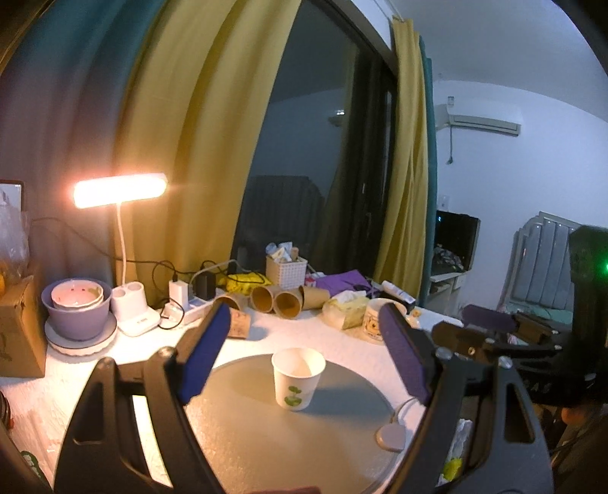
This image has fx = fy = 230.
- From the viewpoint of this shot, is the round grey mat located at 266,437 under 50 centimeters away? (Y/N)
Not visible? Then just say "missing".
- Y.
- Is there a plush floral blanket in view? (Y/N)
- N.
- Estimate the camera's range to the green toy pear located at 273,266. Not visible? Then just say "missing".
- missing
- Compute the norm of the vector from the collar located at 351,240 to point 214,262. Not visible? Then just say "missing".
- missing
